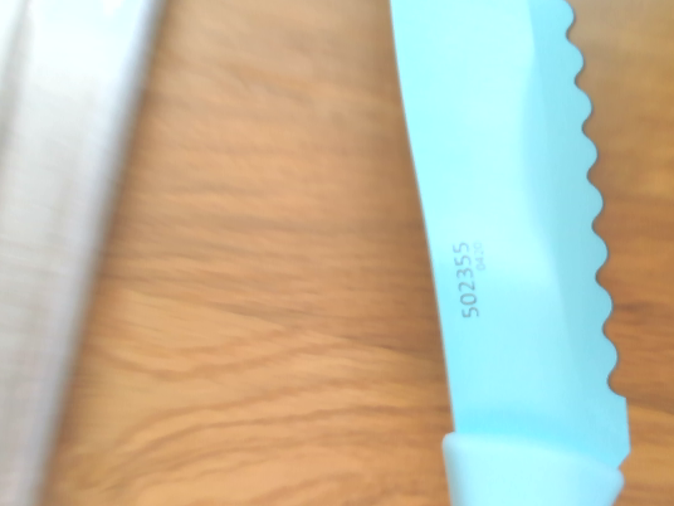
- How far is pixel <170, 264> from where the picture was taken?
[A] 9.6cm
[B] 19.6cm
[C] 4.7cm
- [B]
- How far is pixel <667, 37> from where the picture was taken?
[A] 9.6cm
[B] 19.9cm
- [B]
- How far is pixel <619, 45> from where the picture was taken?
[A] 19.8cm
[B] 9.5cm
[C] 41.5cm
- [A]
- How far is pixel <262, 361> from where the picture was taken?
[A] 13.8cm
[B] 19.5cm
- [B]
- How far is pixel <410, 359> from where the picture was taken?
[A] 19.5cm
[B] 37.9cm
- [A]
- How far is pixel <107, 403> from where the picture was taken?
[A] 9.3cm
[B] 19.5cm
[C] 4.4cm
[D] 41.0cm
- [B]
